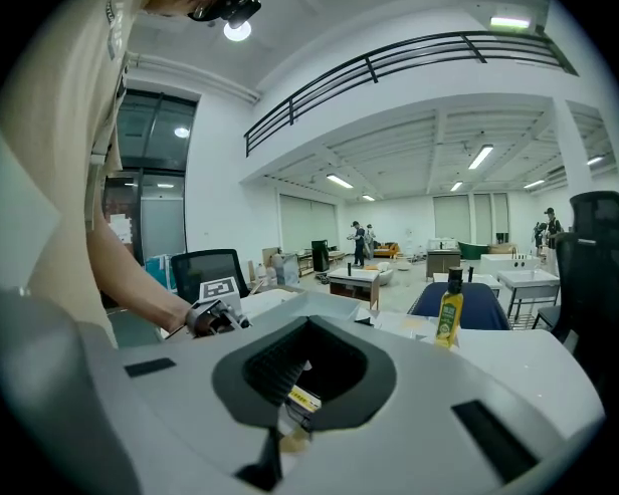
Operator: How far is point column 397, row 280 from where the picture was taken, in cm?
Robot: Looks like 330 centimetres.
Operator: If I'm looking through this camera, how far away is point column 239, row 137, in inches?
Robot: Somewhere near 115 inches.
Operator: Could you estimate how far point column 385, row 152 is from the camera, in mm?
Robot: Estimated at 2444 millimetres.
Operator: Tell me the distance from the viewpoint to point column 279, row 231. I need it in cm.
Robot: It's roughly 397 centimetres from the lens.
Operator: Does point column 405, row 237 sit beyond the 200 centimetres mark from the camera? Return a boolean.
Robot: true
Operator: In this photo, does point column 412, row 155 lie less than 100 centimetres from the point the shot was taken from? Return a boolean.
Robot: false
